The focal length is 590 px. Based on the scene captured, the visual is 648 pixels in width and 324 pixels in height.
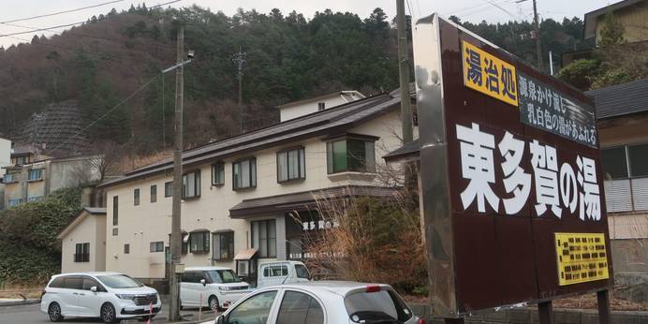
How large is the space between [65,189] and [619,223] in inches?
1769

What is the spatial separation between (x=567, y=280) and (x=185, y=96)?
2687 inches

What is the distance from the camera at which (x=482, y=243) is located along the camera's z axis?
18.8 ft

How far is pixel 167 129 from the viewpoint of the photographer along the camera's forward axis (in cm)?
7025

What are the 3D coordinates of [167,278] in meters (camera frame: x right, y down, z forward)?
(-8.61, 6.40, 32.12)

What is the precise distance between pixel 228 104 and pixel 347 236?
6020 centimetres

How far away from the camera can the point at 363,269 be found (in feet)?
44.4

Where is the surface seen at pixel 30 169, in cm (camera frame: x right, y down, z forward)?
(-2801, 67, 5584)

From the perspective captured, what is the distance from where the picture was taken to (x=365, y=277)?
13516mm

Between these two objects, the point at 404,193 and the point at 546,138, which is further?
the point at 404,193

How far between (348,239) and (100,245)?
32.1 metres

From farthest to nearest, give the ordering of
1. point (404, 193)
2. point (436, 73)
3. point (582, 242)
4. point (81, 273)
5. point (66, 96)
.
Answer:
point (66, 96) > point (81, 273) > point (404, 193) > point (582, 242) > point (436, 73)

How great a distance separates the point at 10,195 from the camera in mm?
57688

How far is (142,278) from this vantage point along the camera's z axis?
115 ft

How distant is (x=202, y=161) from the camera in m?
31.7

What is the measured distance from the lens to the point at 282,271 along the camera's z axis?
21.7 meters

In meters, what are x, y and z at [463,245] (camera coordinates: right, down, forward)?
(1.30, 0.78, 5.43)

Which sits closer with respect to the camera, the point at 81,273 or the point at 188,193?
the point at 81,273

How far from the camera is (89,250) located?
136ft

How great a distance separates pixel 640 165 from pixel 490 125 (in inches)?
392

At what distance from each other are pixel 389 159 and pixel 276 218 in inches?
533

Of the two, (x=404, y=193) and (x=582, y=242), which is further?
(x=404, y=193)

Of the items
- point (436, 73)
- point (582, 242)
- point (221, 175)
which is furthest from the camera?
point (221, 175)
